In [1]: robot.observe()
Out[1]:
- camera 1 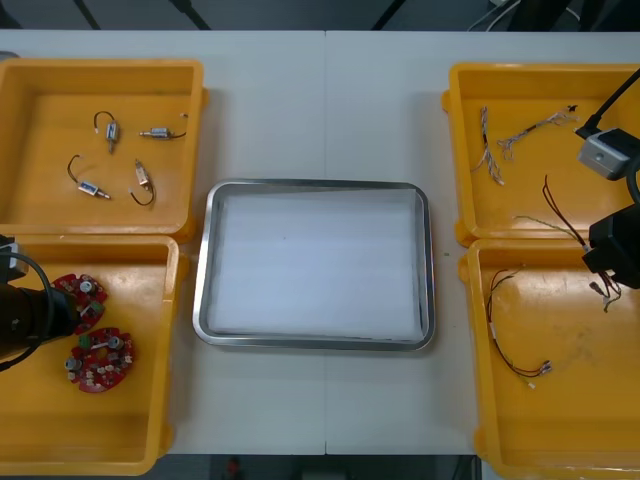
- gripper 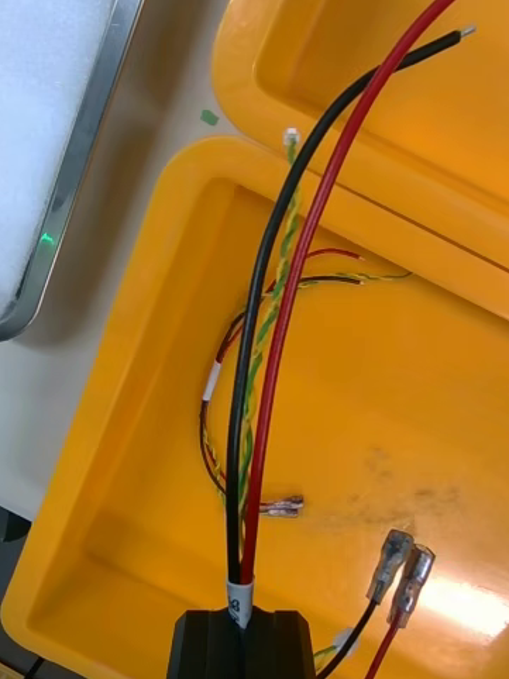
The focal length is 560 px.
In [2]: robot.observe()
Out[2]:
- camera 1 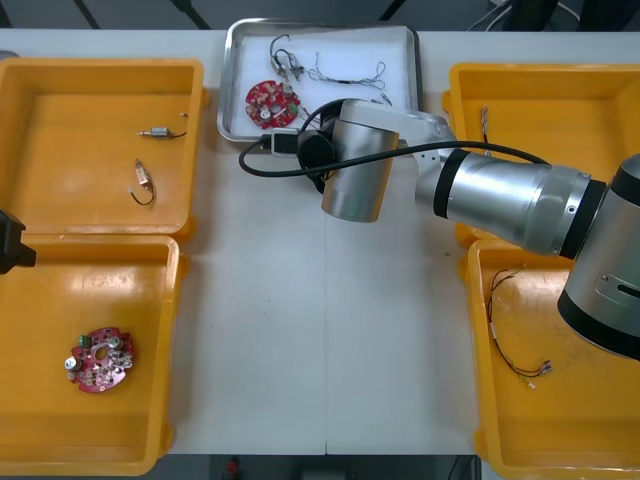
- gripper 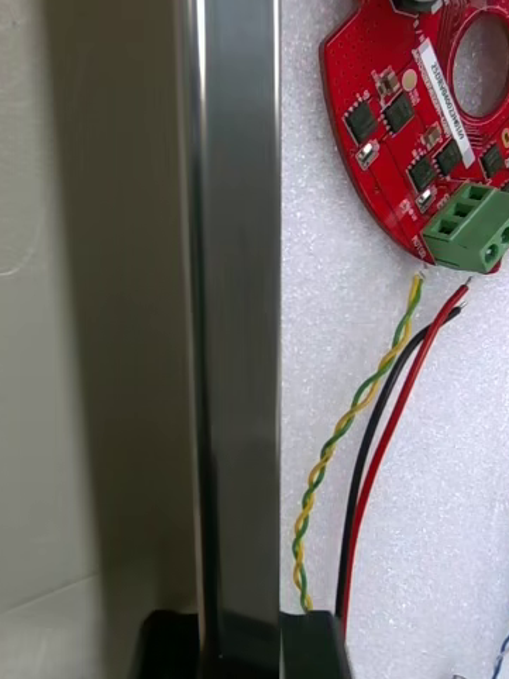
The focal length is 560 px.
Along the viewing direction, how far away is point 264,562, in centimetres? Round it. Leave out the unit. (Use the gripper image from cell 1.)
34
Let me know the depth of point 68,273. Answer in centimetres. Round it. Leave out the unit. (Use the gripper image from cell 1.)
30
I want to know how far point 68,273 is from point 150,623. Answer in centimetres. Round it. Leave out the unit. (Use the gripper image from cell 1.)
22
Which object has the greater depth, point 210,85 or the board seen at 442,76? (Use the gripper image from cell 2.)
board seen at 442,76
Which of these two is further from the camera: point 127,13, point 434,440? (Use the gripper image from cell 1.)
point 434,440
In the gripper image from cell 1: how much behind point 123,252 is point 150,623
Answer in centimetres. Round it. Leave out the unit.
5
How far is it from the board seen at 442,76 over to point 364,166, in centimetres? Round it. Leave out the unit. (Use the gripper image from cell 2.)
2
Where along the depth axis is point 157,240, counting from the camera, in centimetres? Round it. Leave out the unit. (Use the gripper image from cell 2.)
9
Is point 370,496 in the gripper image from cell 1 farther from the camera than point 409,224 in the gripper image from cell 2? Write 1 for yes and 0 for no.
1
